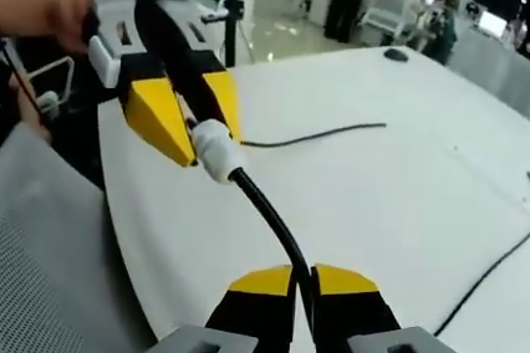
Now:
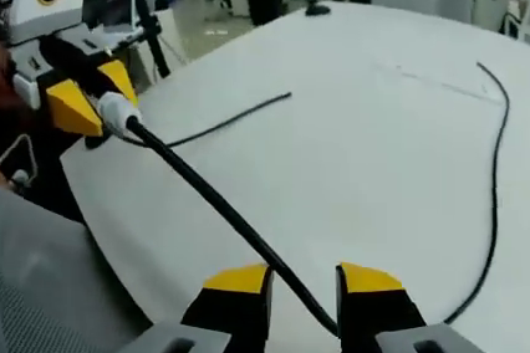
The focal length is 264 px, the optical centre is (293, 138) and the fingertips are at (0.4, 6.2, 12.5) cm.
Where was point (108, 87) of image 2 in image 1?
[213, 112]
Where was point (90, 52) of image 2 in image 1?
[196, 47]
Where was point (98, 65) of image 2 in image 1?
[205, 72]
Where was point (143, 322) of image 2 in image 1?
[140, 317]
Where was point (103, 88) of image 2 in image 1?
[207, 112]
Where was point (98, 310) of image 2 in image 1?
[95, 288]
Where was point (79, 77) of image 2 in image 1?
[176, 78]
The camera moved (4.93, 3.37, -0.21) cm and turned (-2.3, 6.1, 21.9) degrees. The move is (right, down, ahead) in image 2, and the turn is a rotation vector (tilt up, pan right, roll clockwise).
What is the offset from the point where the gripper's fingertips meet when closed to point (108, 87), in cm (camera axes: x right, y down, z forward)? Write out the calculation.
Match in image 1: (213, 112)
Lens distortion: too large to triangulate
Depth by eye: about 14.5 cm
Right of the camera: about -12.5 cm
Down from the camera: about -3.5 cm
From the fingertips = (right, down, depth) - fingertips = (-12.5, -3.5, 14.5) - (0.4, 6.2, 12.5) = (-12.9, -9.7, 2.0) cm
Between the fingers? no
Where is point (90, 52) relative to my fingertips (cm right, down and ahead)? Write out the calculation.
Match in image 1: (196, 47)
Lens distortion: too large to triangulate
Depth by eye: about 15.2 cm
Right of the camera: about -15.8 cm
Down from the camera: about -6.7 cm
From the fingertips = (right, down, depth) - fingertips = (-15.8, -6.7, 15.2) - (0.4, 6.2, 12.5) = (-16.2, -12.9, 2.7) cm
Between the fingers? no
